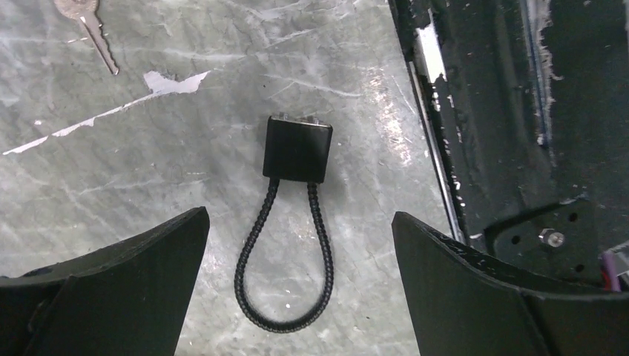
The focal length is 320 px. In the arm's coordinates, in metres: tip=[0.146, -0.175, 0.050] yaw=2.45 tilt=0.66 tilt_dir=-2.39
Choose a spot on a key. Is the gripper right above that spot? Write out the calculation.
Key: pixel (86, 16)
Where the gripper would land: (296, 193)
Offset right in the image ≈ -0.103 m
Offset up in the image ≈ 0.093 m
Image right, in the arm's axes = (cos(yaw), sin(yaw)) = (cos(2.45), sin(2.45)) = (-0.770, 0.638)
Image up, in the arm's axes = (-sin(yaw), cos(yaw)) = (-0.638, -0.770)
Move = offset right × image right + offset up × image up = -0.103 × (-0.770, 0.638) + 0.093 × (-0.638, -0.770) = (0.020, -0.137) m
Goal = tip + move = (0.146, -0.175) + (0.020, -0.137) = (0.166, -0.312) m
Length of the move = √(0.020² + (-0.137)²) = 0.138 m
Lined up (within 0.02 m)? 0.138 ≥ 0.02, so no
